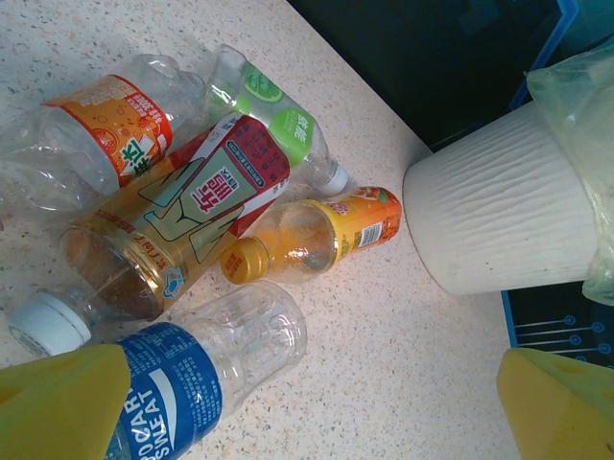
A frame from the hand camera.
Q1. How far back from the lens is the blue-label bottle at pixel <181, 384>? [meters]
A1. 0.167 metres

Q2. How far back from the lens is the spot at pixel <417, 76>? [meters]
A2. 0.572 metres

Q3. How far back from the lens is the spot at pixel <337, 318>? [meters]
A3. 0.355 metres

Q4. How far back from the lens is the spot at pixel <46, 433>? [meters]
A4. 0.068 metres

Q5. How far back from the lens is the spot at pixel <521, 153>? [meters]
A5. 0.423 metres

